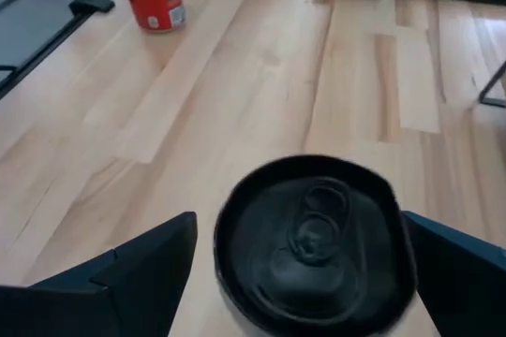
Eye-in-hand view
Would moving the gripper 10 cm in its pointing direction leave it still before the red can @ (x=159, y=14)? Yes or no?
yes
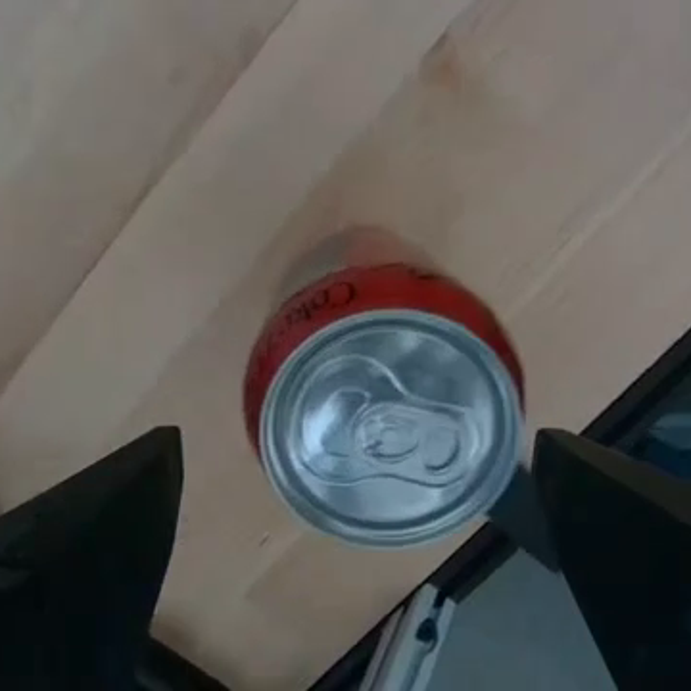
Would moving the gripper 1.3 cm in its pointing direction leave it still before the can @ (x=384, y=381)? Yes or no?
yes
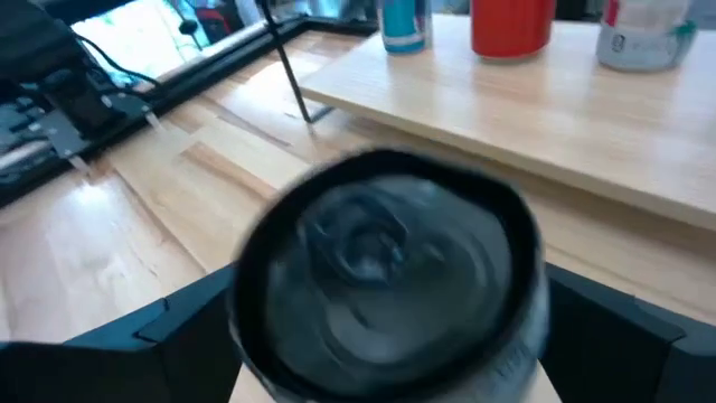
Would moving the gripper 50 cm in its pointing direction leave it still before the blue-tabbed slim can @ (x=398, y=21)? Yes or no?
no
